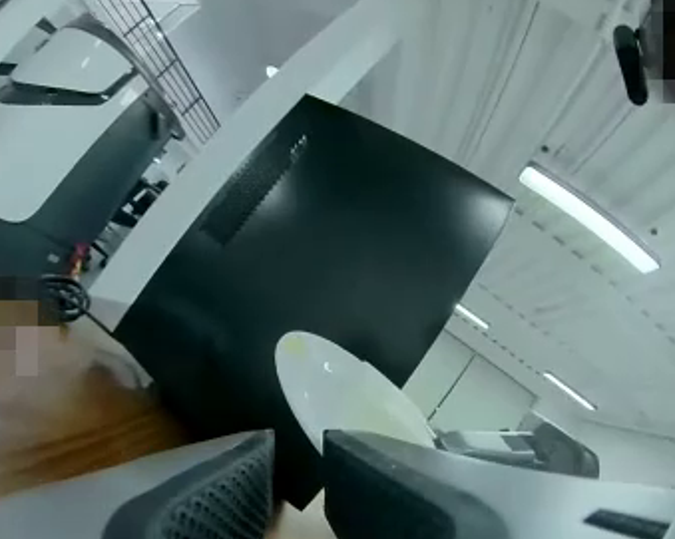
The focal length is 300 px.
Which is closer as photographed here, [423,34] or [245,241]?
[245,241]

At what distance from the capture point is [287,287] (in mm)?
394

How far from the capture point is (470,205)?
43.1cm

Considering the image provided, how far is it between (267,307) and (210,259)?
0.367ft

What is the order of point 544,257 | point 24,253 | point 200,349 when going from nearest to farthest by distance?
point 200,349 → point 24,253 → point 544,257

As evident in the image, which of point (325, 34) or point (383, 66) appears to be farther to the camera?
point (383, 66)

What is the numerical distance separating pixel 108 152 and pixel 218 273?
1.19 metres

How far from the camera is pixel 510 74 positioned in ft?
6.91

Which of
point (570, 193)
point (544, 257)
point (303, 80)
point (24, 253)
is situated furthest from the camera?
point (544, 257)

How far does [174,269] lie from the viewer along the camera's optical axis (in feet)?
1.30

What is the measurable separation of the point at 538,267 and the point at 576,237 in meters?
0.98

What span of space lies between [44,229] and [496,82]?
3.25m

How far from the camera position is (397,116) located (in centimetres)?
293.2

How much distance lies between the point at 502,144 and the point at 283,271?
320.2 centimetres

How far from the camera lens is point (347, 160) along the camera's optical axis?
45.4 centimetres

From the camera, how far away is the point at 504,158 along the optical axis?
291.0 centimetres

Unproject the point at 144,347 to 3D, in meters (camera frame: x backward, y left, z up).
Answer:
(-0.368, 0.275, -0.110)

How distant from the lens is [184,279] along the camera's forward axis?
15.52 inches

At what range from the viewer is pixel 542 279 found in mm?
4104

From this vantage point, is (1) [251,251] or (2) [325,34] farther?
(2) [325,34]

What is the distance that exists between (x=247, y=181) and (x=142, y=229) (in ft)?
3.40

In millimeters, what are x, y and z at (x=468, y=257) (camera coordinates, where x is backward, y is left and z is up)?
(-407, -183, 18)

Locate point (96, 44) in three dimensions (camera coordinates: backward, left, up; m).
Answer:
(-0.830, 0.929, 0.938)
